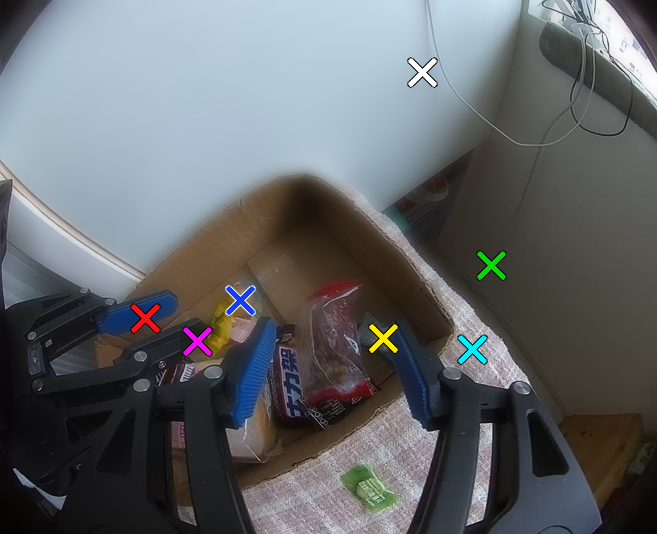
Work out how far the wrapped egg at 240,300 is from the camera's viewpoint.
7.9 inches
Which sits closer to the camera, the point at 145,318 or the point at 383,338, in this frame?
the point at 145,318
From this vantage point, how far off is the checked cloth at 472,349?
6.7 inches
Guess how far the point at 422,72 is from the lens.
8.0 inches
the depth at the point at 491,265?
25.5 inches
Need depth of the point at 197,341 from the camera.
5.0 inches
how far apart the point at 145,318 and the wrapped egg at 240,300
3.4 inches
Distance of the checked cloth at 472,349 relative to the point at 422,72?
10.8 inches
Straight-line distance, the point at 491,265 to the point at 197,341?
30.0 inches
